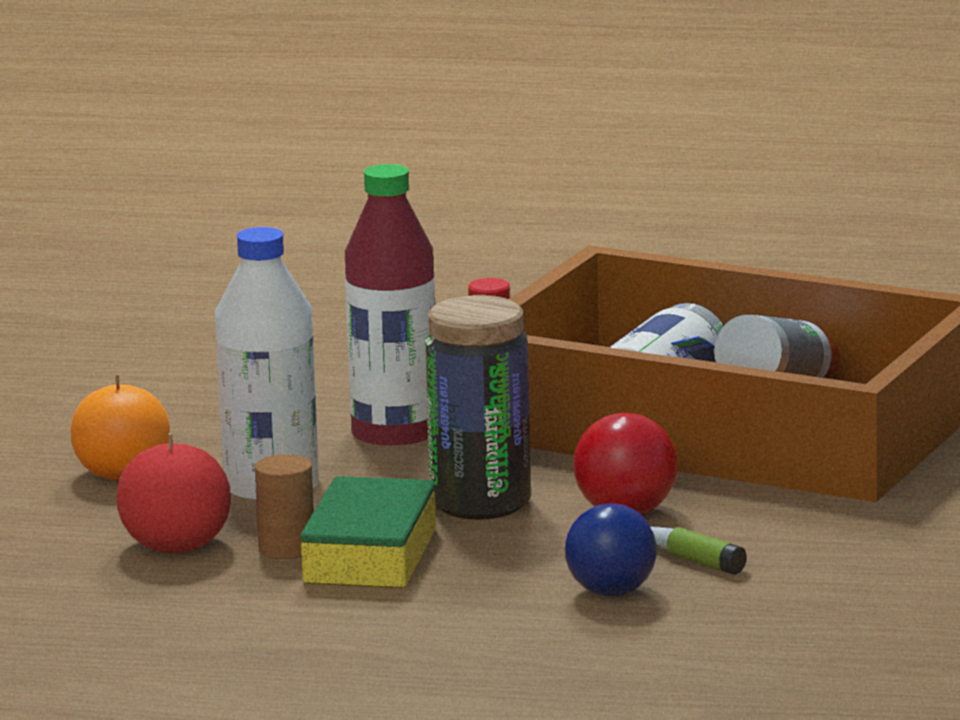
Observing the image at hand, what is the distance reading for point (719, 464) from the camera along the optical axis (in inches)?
115.14

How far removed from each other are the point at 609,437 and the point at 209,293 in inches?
21.94

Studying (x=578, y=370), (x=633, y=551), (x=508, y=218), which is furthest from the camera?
(x=508, y=218)

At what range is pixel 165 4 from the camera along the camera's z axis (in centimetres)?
407.6

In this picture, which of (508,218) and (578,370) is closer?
(578,370)

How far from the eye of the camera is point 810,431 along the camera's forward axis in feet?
9.467

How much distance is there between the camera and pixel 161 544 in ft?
9.210

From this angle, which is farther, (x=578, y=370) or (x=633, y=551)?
(x=578, y=370)

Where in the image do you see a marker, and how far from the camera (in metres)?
(702, 549), 2.777 metres

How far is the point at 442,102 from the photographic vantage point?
3.758 meters

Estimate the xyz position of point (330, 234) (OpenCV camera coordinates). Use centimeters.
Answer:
(-11.5, -9.6, 343.1)

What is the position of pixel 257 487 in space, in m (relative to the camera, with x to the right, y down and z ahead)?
(-0.140, 0.080, 2.810)

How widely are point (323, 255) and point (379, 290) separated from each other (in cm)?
42.5

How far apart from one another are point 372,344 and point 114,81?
3.045 ft

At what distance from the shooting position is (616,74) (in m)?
3.823

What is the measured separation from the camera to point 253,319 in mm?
2873

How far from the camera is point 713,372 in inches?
114.35

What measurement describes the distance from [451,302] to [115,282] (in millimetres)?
536
